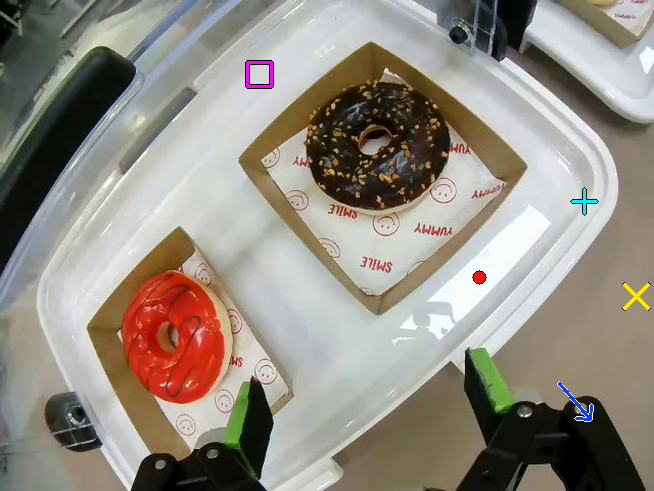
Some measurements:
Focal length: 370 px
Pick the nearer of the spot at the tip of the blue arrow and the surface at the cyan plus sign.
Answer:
The spot at the tip of the blue arrow.
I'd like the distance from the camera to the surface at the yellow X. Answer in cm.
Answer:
About 20.0cm.
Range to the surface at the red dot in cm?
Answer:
About 22.3cm.
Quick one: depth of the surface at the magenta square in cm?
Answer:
About 28.4cm.
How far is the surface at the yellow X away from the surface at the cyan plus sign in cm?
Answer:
About 8.4cm.
